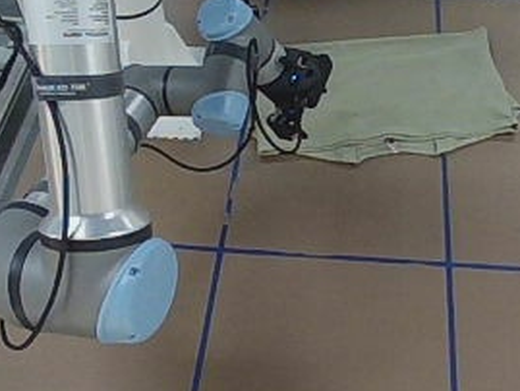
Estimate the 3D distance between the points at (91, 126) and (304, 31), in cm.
102.1
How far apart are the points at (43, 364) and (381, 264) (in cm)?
57.6
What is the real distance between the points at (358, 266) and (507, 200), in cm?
32.0
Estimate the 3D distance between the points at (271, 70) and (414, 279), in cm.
41.8
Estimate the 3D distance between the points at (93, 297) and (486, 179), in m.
0.86
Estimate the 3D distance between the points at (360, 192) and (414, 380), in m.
0.39
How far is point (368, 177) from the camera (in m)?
1.35
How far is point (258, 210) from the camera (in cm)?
130.4
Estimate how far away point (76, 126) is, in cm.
69.0
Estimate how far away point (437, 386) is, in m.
1.10
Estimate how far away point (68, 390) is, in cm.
109.6
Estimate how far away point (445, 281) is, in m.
1.22
